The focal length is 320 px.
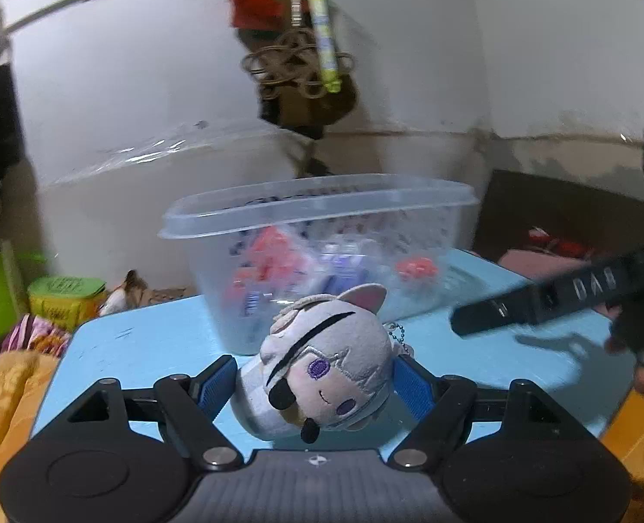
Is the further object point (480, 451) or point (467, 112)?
point (467, 112)

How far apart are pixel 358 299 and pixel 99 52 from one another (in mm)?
1180

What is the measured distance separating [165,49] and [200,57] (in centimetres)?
12.5

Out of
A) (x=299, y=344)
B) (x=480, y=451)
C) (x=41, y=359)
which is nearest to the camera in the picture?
(x=480, y=451)

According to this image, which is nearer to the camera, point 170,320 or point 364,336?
point 364,336

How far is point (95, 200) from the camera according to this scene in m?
0.84

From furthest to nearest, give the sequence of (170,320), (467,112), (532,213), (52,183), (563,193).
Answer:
1. (467,112)
2. (532,213)
3. (563,193)
4. (52,183)
5. (170,320)

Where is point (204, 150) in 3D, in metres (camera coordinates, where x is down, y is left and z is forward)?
(-0.358, 0.367, 0.934)

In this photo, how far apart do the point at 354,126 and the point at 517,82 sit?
76.5 cm

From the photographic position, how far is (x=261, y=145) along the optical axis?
3.252 feet

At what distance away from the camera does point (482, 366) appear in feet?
0.76

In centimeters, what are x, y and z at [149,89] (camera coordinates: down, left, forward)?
(-56.3, 54.1, 81.4)

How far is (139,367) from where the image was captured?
24.8cm

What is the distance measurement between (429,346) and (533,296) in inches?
6.16

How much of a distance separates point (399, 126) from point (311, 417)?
119.4 centimetres

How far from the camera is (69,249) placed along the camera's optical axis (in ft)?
2.77

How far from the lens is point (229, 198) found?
38.1 cm

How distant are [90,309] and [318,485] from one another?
3.388 feet

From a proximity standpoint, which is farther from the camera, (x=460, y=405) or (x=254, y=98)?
(x=254, y=98)

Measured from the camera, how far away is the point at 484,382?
0.21m

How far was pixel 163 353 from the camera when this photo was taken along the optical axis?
271 mm

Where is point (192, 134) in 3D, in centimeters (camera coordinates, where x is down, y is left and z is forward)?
(-40.9, 40.5, 90.6)

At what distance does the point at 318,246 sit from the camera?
244mm
